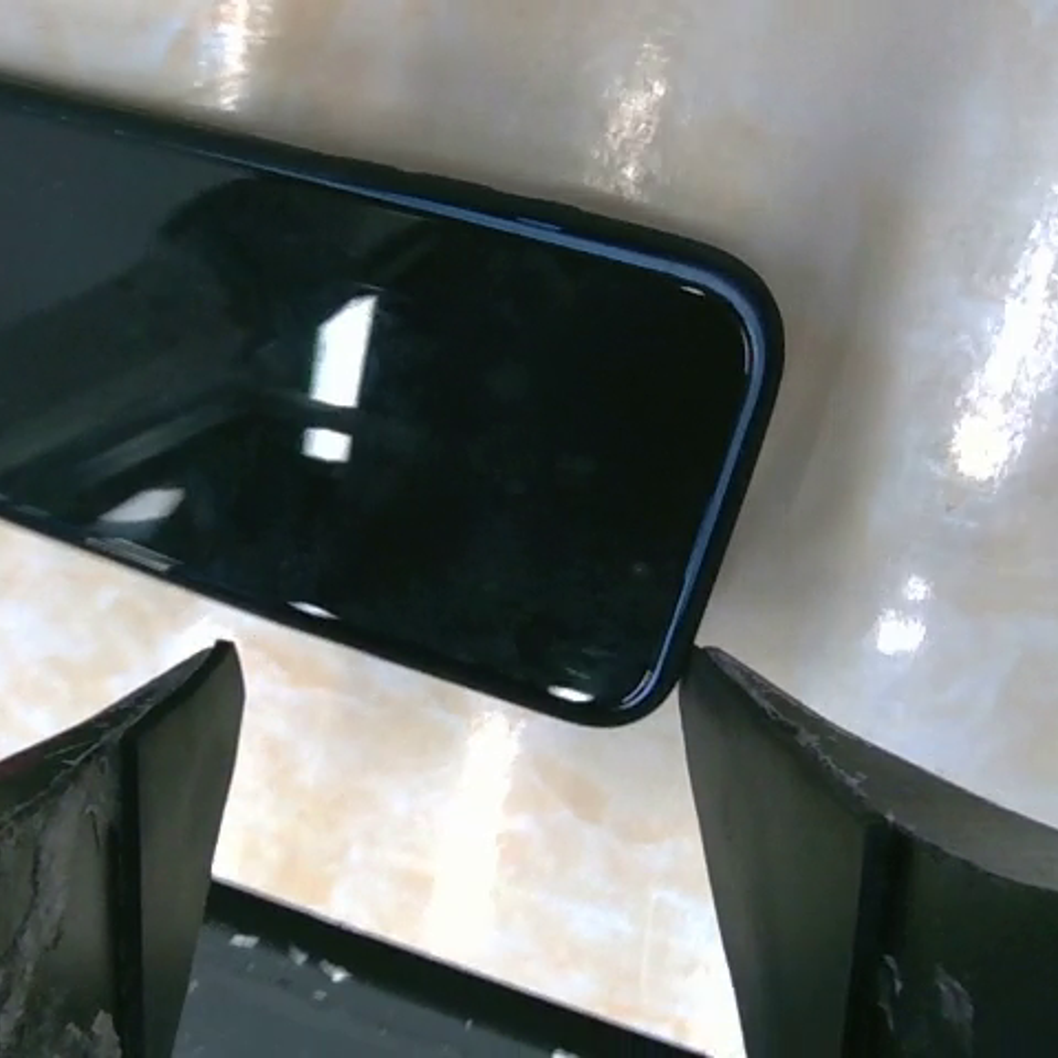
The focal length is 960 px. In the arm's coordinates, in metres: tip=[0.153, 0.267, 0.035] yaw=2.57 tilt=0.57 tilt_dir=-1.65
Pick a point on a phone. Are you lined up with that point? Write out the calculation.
Phone: pixel (300, 375)
Where the gripper would land: (480, 635)
Error right in the image: about -0.028 m
Error up in the image: about 0.042 m
Image right, in the arm's axes = (cos(yaw), sin(yaw)) = (cos(2.57), sin(2.57)) = (-0.841, 0.541)
Image up, in the arm's axes = (-sin(yaw), cos(yaw)) = (-0.541, -0.841)
Move = error right * image right + error up * image up = -0.028 * (-0.841, 0.541) + 0.042 * (-0.541, -0.841) = (0.001, -0.050) m
Goal = tip + move = (0.153, 0.267) + (0.001, -0.050) = (0.154, 0.217) m
Distance to move = sqrt(0.001^2 + (-0.050)^2) = 0.050 m
Lined up (within 0.02 m)? 0.050 >= 0.02, so no
